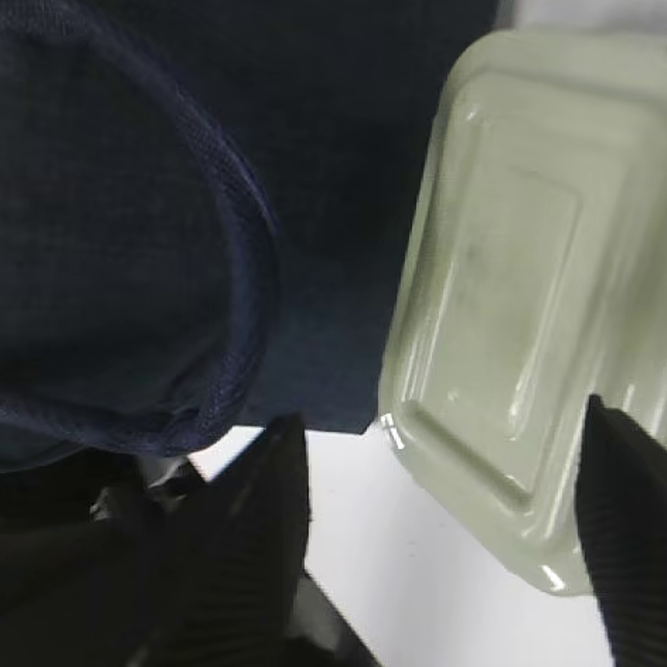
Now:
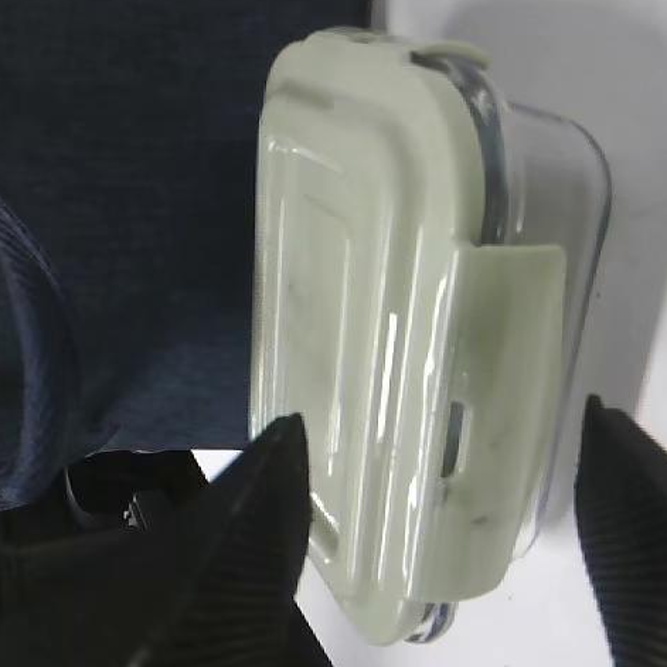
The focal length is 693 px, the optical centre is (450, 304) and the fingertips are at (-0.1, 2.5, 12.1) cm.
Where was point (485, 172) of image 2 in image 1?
out of view
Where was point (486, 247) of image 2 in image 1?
out of view
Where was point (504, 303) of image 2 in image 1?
out of view
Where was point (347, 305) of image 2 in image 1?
[569, 267]
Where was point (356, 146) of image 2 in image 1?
[603, 120]
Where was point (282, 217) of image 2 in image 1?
[472, 186]
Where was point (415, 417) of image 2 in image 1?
[656, 370]
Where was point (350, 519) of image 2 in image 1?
[552, 473]
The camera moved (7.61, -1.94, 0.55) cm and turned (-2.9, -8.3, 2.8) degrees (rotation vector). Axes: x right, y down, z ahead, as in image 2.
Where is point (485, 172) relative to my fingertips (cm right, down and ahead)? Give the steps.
In image 1: out of view, so can't triangulate
Depth ≈ 12.6 cm
Right of the camera = (x - centre x) · depth / focal length = (485 - 450) · 12.6 / 693 = 0.6 cm
Down from the camera = (y - centre y) · depth / focal length = (172 - 304) · 12.6 / 693 = -2.4 cm
From the fingertips = (right, down, depth) - fingertips = (0.6, -2.4, 12.6) - (-0.1, 2.5, 12.1) = (0.7, -4.9, 0.5) cm
If I closed now, would that point be between the fingertips? no
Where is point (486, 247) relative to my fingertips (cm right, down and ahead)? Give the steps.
In image 1: out of view, so can't triangulate
Depth ≈ 12.9 cm
Right of the camera = (x - centre x) · depth / focal length = (486 - 450) · 12.9 / 693 = 0.7 cm
Down from the camera = (y - centre y) · depth / focal length = (247 - 304) · 12.9 / 693 = -1.1 cm
From the fingertips = (right, down, depth) - fingertips = (0.7, -1.1, 12.9) - (-0.1, 2.5, 12.1) = (0.8, -3.6, 0.8) cm
If I closed now, would that point be between the fingertips? no
